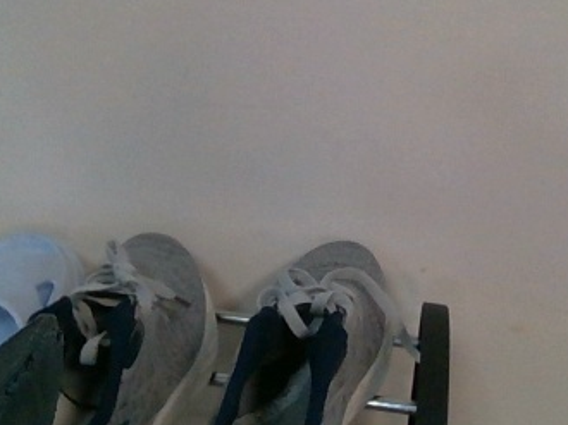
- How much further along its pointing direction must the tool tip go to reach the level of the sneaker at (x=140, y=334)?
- About 0.217m.
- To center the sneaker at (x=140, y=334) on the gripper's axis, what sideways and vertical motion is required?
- Left by 0.094m, down by 0.197m.
